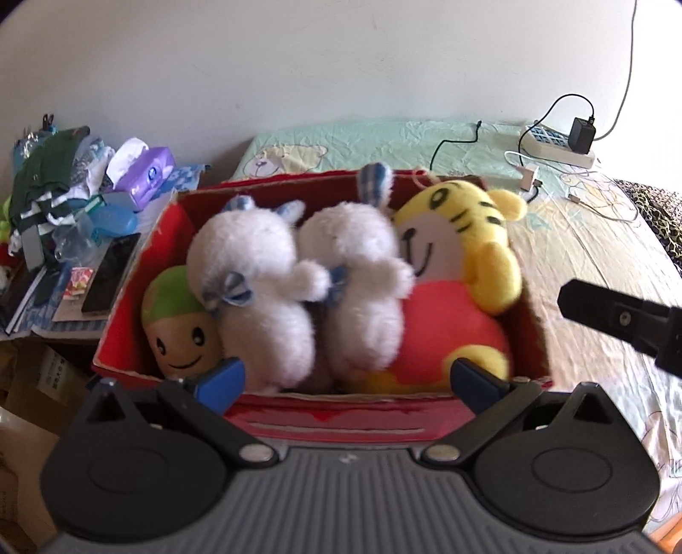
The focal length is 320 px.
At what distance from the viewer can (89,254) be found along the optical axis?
0.43 m

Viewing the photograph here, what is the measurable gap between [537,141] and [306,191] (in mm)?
505

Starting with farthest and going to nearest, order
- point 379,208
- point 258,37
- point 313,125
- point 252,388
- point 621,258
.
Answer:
point 313,125 → point 258,37 → point 621,258 → point 379,208 → point 252,388

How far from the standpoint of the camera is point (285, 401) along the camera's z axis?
0.503 feet

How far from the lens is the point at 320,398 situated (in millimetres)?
150

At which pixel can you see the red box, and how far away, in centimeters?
(128,298), 20.4 centimeters

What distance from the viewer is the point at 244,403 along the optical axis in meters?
0.16

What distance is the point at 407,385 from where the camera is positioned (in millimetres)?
185

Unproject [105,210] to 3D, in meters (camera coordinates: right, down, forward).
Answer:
(-0.484, -0.144, 0.474)

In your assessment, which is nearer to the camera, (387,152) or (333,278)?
(333,278)

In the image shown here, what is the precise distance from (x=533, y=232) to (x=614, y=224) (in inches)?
7.80

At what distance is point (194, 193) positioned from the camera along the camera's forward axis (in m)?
0.27

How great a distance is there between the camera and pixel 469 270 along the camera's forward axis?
19.3 cm

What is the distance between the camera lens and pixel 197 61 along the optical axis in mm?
480

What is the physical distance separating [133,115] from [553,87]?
99.3 centimetres

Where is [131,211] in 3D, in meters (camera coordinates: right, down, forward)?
(-0.412, -0.136, 0.479)

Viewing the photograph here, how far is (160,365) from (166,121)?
0.64 metres

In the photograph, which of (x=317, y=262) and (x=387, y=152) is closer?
(x=317, y=262)
